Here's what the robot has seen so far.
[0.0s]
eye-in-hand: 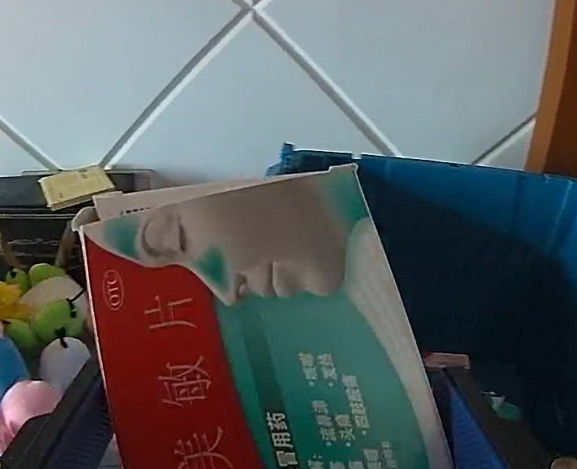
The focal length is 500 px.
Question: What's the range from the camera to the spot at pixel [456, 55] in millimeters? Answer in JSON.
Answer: {"estimate_mm": 687}

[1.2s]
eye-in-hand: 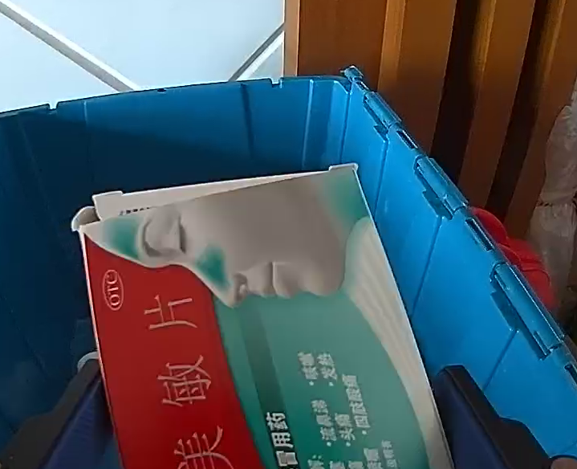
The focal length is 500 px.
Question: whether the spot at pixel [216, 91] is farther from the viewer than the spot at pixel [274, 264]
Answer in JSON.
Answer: {"estimate": true}

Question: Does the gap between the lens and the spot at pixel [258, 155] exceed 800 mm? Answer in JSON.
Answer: {"estimate": false}

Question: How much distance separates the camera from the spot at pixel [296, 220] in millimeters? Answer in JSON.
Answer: {"estimate_mm": 119}

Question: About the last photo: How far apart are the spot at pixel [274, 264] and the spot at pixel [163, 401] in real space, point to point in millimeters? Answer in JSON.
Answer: {"estimate_mm": 40}

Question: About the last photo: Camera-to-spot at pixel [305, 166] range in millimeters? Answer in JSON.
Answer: {"estimate_mm": 560}

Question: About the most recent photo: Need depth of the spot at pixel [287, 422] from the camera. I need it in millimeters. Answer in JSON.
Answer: {"estimate_mm": 100}

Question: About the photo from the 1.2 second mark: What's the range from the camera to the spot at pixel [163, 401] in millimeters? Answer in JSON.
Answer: {"estimate_mm": 99}

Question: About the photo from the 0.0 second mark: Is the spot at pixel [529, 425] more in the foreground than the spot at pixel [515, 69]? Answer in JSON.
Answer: {"estimate": true}

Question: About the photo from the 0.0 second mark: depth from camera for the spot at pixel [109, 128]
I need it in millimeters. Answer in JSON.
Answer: {"estimate_mm": 756}

